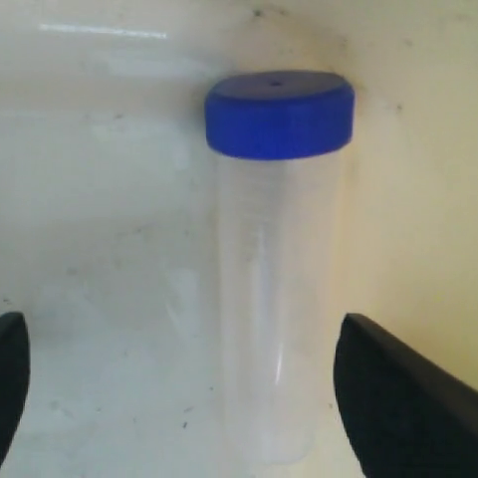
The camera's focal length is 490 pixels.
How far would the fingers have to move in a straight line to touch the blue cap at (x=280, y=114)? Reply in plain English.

Close to 0.060 meters.

